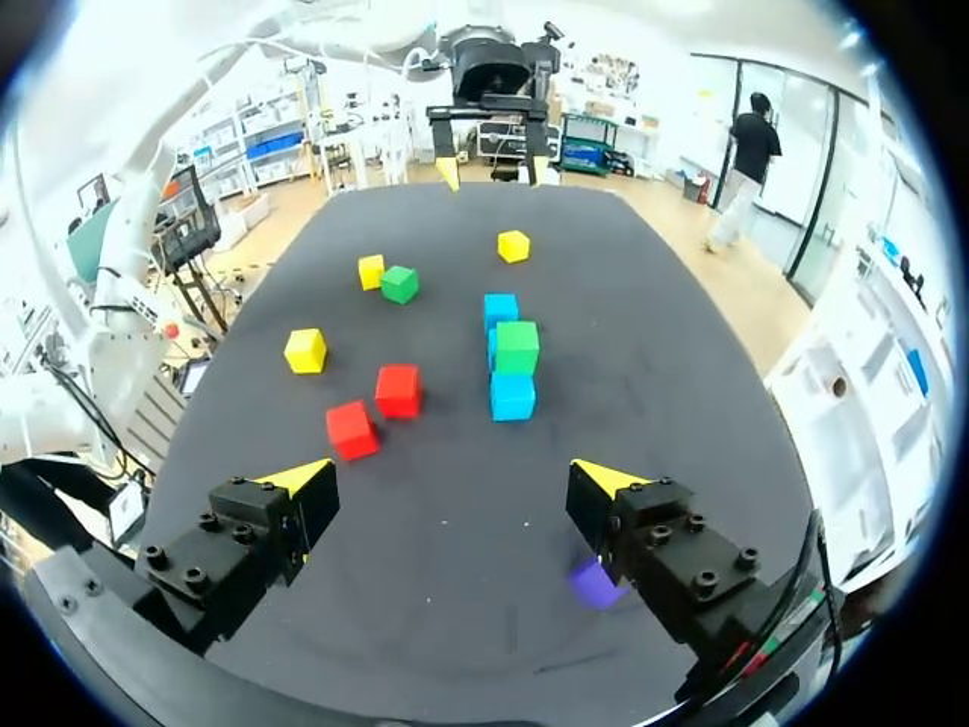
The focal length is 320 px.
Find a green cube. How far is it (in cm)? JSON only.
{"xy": [517, 340], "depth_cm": 23.3}
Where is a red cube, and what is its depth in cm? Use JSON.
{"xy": [398, 382], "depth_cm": 24.5}
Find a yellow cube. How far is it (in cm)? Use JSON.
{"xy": [305, 352], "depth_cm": 26.9}
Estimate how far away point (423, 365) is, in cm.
29.5
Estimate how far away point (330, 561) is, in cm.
17.4
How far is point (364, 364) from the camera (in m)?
0.298
